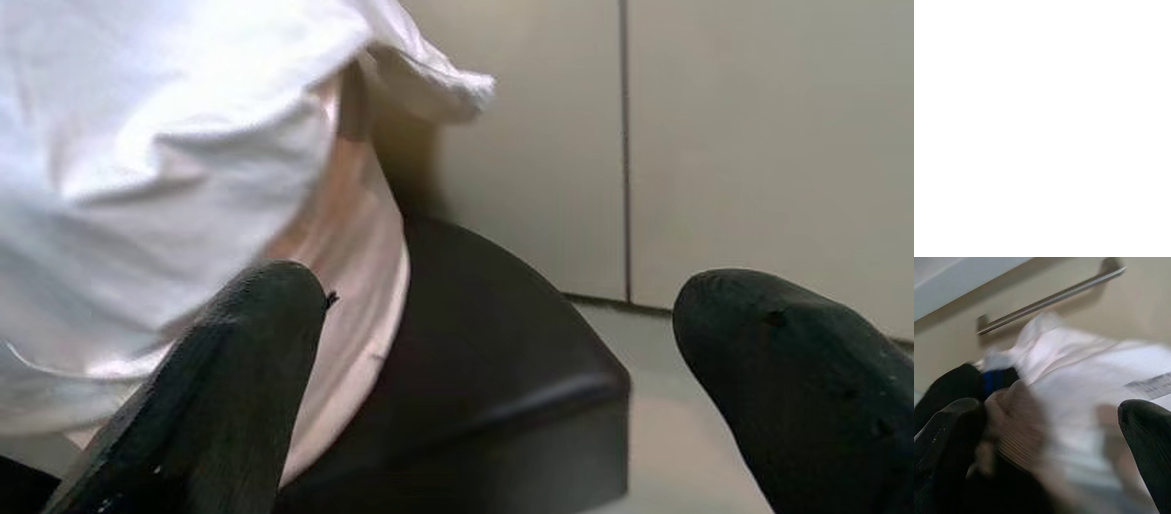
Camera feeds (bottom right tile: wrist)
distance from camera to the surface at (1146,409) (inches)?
3.3 in
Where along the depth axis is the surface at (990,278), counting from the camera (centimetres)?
24.0 cm
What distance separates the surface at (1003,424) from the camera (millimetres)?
95 mm
